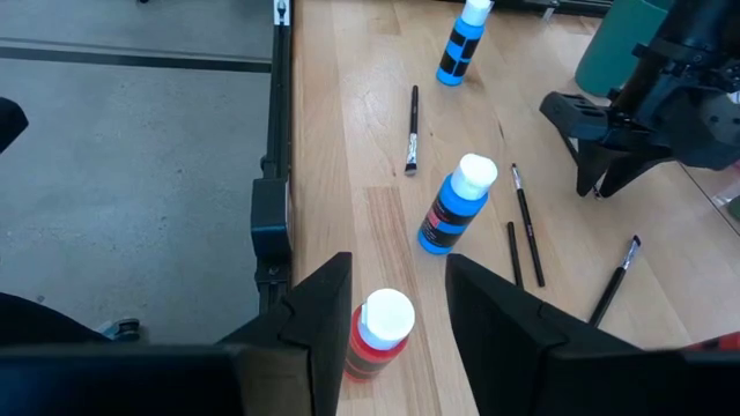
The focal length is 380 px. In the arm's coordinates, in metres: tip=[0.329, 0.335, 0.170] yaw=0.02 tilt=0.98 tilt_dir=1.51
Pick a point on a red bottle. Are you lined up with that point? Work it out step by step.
Red bottle: pixel (379, 332)
Spot straight below the gripper: (363, 362)
Offset right in the picture ≈ 0.005 m
Offset up in the picture ≈ 0.008 m
Picture right, in the arm's axes = (cos(yaw), sin(yaw)) = (cos(0.02), sin(0.02)) = (1.000, 0.020)
Picture up, in the arm's axes = (-sin(yaw), cos(yaw)) = (-0.020, 1.000)
Move = offset right · picture right + offset up · picture up = 0.005 · (1.000, 0.020) + 0.008 · (-0.020, 1.000) = (0.005, 0.008) m
Goal = tip + move = (0.329, 0.335) + (0.005, 0.008) = (0.334, 0.343) m
Length of the move = √(0.005² + 0.008²) = 0.009 m
Lined up (within 0.02 m)? 0.009 < 0.02, so yes
